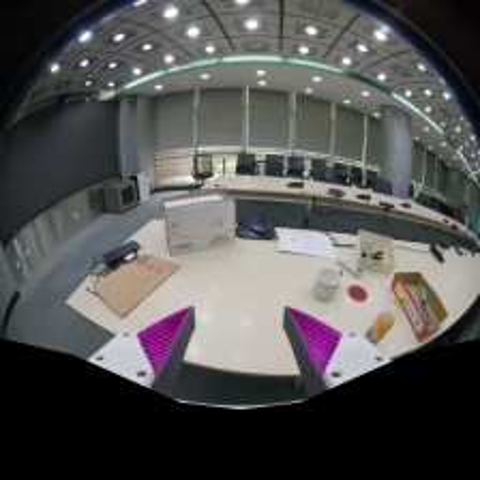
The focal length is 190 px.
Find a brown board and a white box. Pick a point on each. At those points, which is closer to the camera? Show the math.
Brown board: pixel (133, 281), depth ≈ 63.6 cm
White box: pixel (198, 221), depth ≈ 78.9 cm
Depths: 63.6 < 78.9
Answer: brown board
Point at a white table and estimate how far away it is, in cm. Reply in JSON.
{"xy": [236, 290], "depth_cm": 64.0}
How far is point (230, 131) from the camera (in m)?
4.656
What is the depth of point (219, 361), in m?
0.401
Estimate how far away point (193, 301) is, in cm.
59.0
